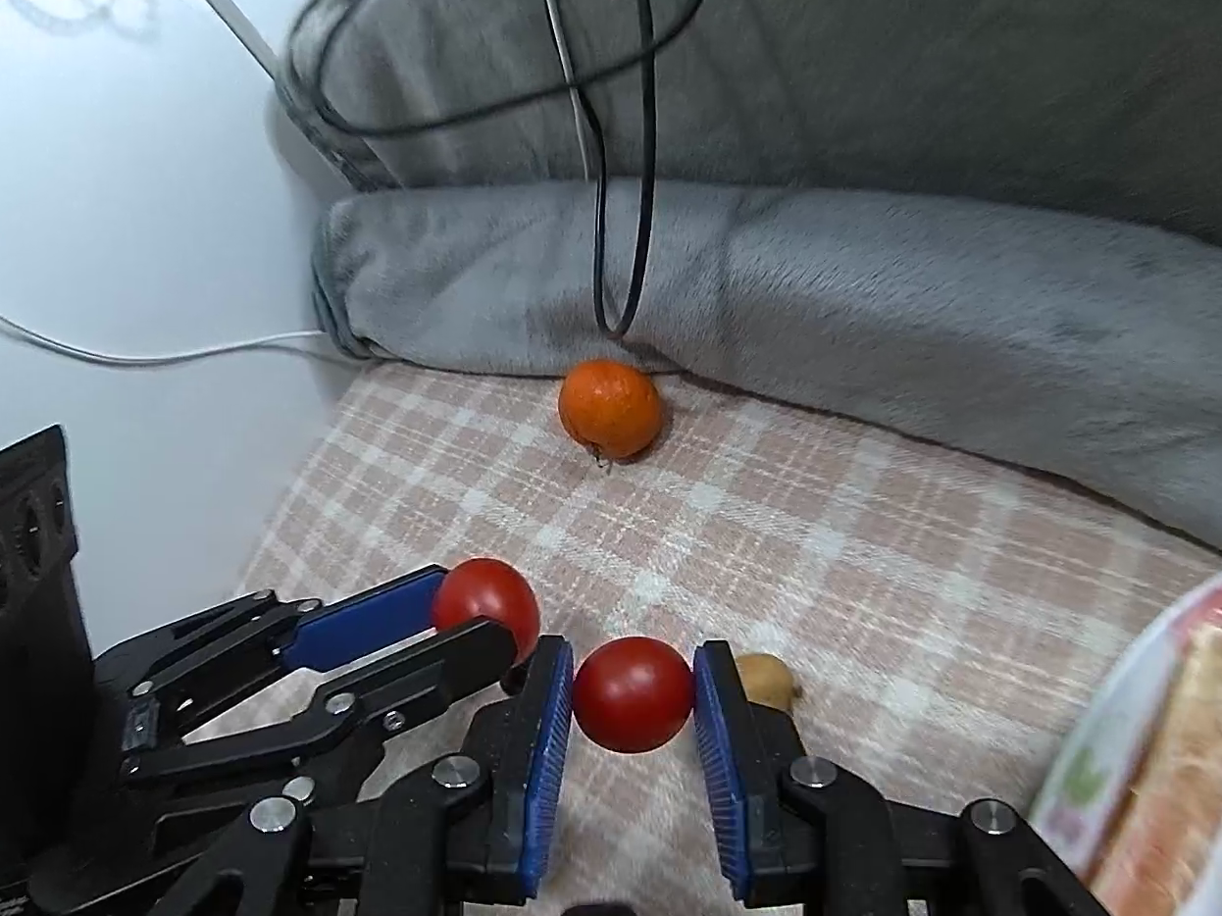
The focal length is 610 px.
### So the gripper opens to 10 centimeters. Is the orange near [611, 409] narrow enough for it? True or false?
true

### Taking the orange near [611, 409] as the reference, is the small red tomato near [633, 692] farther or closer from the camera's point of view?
closer

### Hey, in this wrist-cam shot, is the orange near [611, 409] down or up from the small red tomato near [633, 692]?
up

